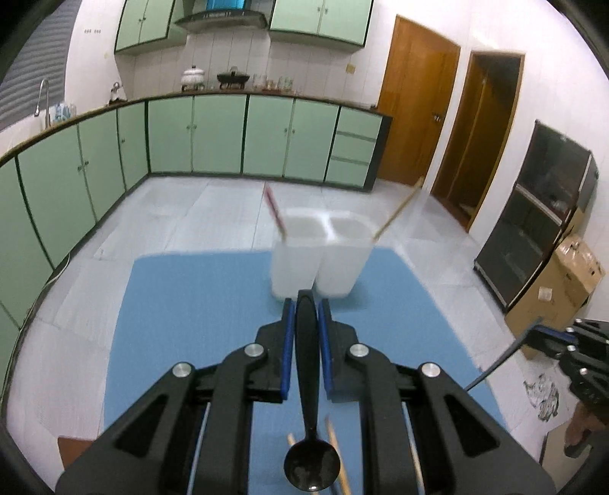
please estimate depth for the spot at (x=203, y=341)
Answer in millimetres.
Somewhere near 284mm.

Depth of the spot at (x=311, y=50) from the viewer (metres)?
It's 1.649m away.

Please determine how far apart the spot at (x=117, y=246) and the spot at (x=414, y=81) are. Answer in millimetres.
Best guess: 3018mm.

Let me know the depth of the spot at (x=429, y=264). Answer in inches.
About 54.8in from the camera.

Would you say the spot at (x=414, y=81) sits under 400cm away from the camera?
Yes.

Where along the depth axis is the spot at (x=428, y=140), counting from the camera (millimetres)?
Around 2301mm.

